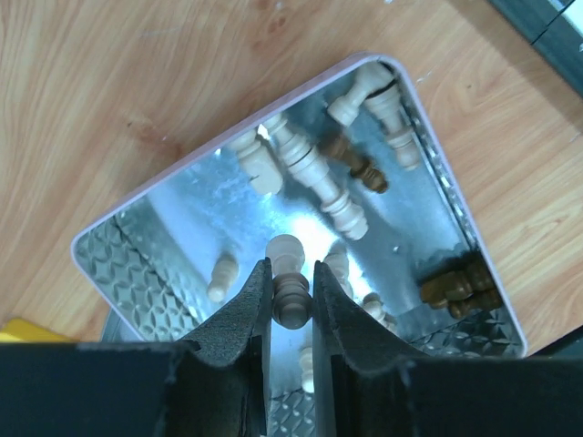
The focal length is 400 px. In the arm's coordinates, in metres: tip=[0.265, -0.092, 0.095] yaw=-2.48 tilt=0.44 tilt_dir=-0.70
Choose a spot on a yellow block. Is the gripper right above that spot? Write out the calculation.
Yellow block: at (19, 331)
Spot straight below the gripper: (309, 192)
Gap right in the image ≈ -0.208 m
Gap up in the image ≈ -0.118 m
Image right, in the arm's axes = (cos(yaw), sin(yaw)) = (cos(-2.48), sin(-2.48)) = (-0.789, -0.614)
Image up, in the arm's axes = (-sin(yaw), cos(yaw)) = (0.614, -0.789)
Move = gap right × image right + gap up × image up = -0.208 × (-0.789, -0.614) + (-0.118) × (0.614, -0.789) = (0.092, 0.221) m
Target = tip + move = (0.265, -0.092) + (0.092, 0.221) = (0.357, 0.129) m
Length of the move = √(0.092² + 0.221²) = 0.239 m
Lined up (within 0.02 m)? 0.239 ≥ 0.02, so no
